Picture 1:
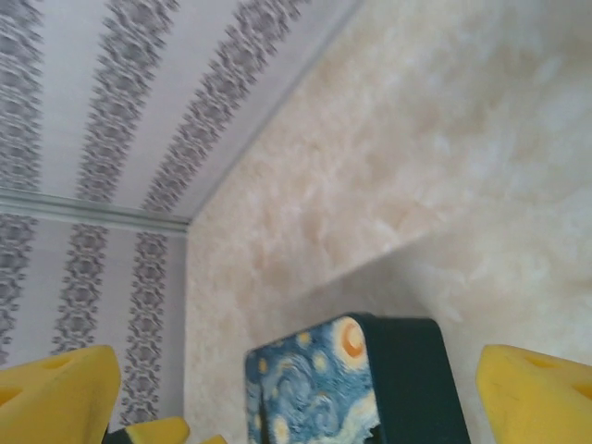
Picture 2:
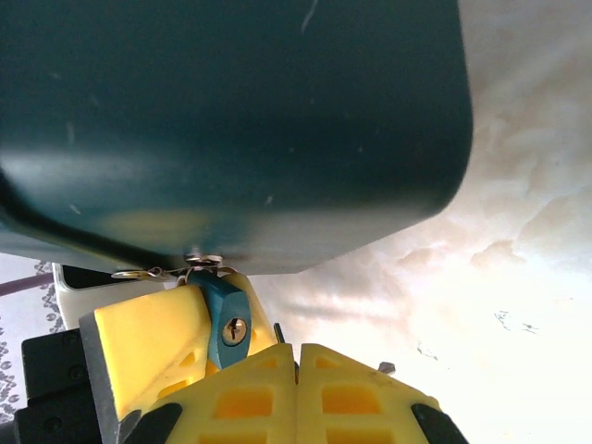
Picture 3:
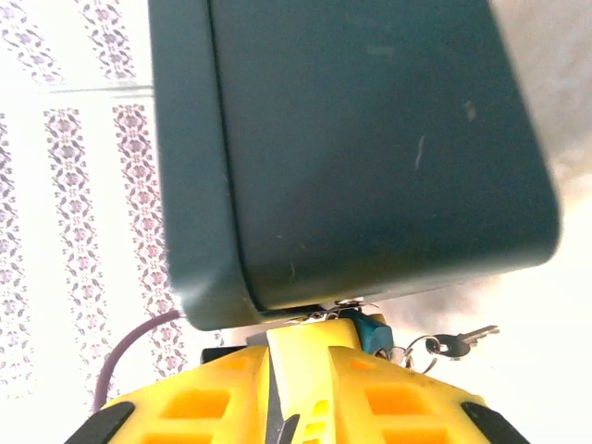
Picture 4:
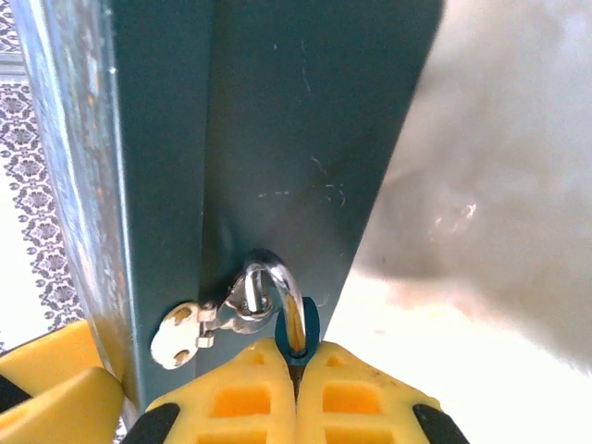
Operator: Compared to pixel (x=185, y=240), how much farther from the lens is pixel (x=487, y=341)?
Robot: About 20 millimeters further away.
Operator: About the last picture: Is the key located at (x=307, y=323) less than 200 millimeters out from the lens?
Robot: Yes.
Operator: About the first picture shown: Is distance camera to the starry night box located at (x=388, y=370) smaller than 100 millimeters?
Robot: No.
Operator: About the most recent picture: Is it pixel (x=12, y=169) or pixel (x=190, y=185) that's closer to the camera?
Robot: Should be pixel (x=190, y=185).
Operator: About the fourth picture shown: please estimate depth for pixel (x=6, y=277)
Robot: 619 millimeters from the camera.
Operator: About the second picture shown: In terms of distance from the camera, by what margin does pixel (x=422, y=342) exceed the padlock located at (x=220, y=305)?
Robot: 67 millimeters.
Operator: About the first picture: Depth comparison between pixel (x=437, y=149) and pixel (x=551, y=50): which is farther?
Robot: It's pixel (x=437, y=149).
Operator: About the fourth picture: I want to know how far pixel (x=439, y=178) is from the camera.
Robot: About 94 millimeters from the camera.
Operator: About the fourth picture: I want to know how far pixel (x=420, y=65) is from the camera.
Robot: Approximately 88 millimeters.
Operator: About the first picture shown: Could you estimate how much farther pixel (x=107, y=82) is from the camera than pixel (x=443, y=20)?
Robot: Depth difference is 213 millimeters.
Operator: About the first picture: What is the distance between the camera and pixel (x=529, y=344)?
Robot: Maybe 211 millimeters.
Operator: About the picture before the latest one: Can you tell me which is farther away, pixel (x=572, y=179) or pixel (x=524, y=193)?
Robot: Pixel (x=572, y=179), it's more distant.
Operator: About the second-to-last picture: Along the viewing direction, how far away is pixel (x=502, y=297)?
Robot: It's roughly 180 millimeters from the lens.
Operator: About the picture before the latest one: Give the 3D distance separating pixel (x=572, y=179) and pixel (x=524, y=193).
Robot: I get 101 millimeters.
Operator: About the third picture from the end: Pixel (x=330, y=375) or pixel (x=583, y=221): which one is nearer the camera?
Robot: Pixel (x=330, y=375), I think.
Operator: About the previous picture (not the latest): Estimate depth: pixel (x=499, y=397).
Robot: I'd say 192 millimeters.
